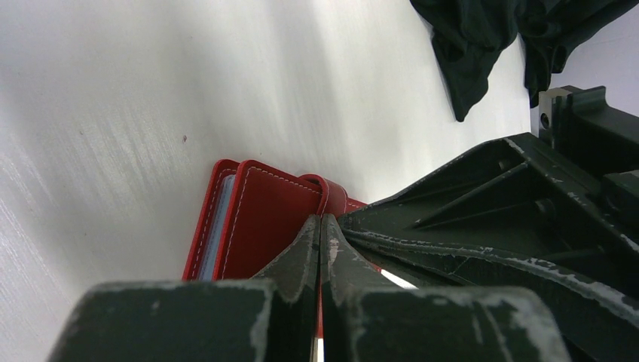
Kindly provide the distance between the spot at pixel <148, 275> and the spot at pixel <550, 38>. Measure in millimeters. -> 474
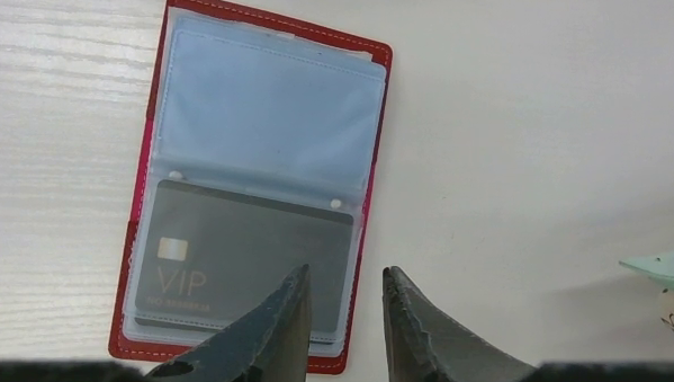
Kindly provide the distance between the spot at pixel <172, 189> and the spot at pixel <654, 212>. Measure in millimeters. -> 266
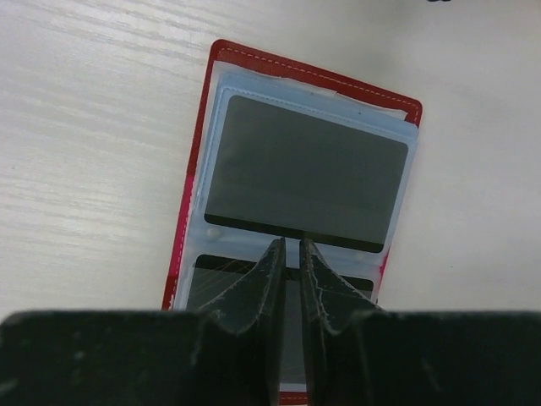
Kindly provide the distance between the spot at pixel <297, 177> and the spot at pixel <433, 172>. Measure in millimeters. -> 78
